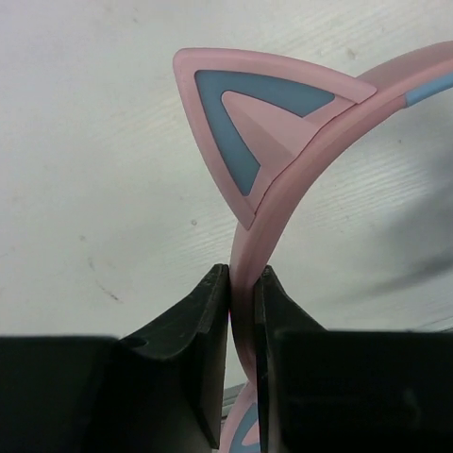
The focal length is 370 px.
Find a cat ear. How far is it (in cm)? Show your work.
Position in the image: (257, 106)
Opposite edges: (194, 49), (302, 150)
Apparent size = sqrt((302 - 194)**2 + (150 - 49)**2) = 148 px
Real size ~ 4.0 cm
Distance from the camera = focal length * real size / apparent size = 370 * 4.0 / 148 = 10.0 cm
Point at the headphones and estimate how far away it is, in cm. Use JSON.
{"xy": [271, 118], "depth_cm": 10.4}
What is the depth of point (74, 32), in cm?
25.5
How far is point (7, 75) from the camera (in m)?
0.27
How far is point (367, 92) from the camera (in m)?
0.10
